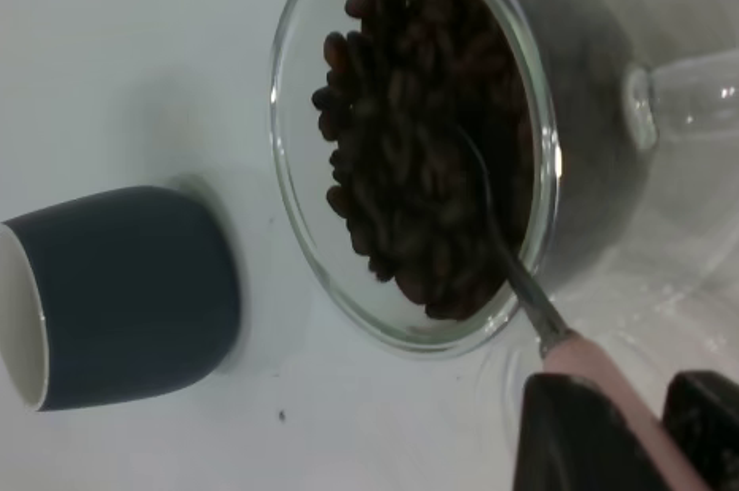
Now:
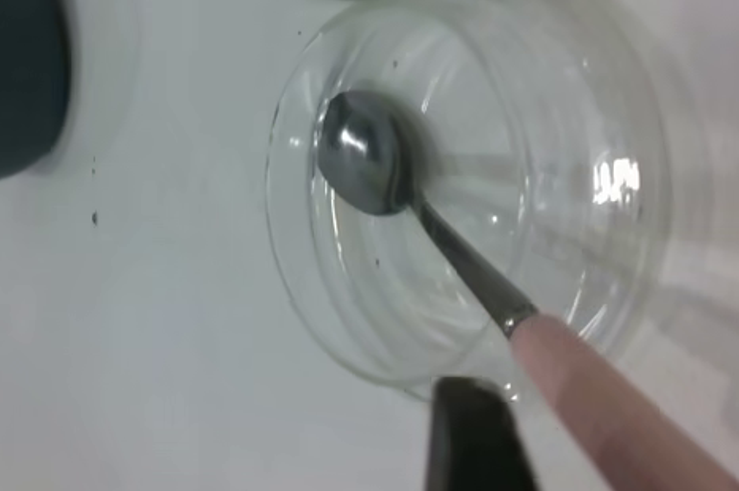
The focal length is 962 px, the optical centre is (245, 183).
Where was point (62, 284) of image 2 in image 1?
[256, 469]
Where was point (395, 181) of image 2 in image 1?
hidden
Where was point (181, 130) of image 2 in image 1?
[360, 350]
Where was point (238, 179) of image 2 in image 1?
[425, 398]
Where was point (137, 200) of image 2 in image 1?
[324, 404]
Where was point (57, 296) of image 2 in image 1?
[252, 480]
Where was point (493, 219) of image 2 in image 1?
hidden
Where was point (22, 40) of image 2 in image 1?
[201, 274]
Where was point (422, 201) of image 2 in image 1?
hidden
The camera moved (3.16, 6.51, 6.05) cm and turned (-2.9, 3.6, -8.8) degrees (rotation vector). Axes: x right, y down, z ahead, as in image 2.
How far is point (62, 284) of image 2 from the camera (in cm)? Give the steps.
Match in image 1: (256, 469)
Lens distortion: small
Corrected for the turn = (256, 469) rotated by (2.9, -3.6, 8.8) degrees = (156, 411)
Shift in y = 411 − 284 = 127 px
Pixels from centre = 411 − 183 = 228 px
Depth = (focal length × move down − pixels from centre × move ahead) ÷ shift = (962 × 6.51 − 228 × 6.05) ÷ 127 = (6262.62 − 1379.4) ÷ 127 = 4883.22 ÷ 127 = 38.5 cm
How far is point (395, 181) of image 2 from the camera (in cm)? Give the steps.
Match in image 1: hidden, so can't triangulate
Depth ≈ 21.4 cm
